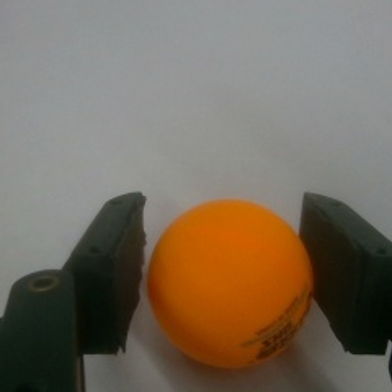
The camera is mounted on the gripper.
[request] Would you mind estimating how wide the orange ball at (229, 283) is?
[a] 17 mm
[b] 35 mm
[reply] b
